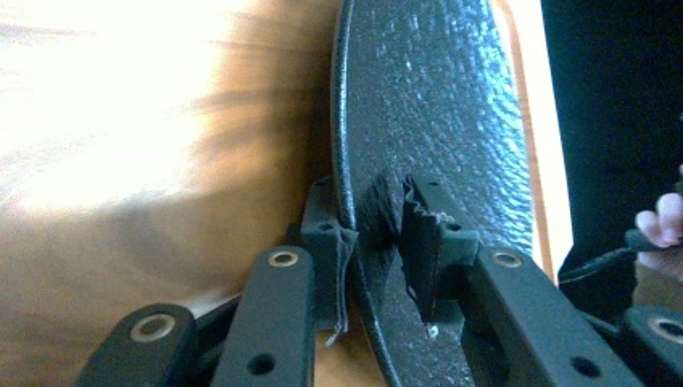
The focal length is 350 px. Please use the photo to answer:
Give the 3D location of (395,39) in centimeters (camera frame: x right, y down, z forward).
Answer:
(2.0, -5.6, 12.7)

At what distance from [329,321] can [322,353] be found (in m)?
0.020

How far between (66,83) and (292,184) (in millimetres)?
53

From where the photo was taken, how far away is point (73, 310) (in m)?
0.063

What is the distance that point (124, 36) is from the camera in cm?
7.3

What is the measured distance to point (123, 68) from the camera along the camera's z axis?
2.84 inches

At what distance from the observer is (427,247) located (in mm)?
81

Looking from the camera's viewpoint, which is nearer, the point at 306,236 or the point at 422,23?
the point at 306,236

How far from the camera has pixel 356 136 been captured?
0.099 m

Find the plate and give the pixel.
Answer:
(435, 104)

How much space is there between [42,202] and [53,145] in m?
0.010

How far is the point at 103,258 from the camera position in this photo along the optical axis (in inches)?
2.63

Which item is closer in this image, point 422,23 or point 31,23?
point 31,23

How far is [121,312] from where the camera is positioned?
6.9cm

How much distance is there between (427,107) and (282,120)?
0.067 m

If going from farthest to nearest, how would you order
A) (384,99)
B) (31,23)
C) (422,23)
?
(422,23), (384,99), (31,23)

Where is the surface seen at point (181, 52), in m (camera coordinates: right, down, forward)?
(-0.038, -0.033, 0.082)

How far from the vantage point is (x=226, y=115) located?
3.57 inches
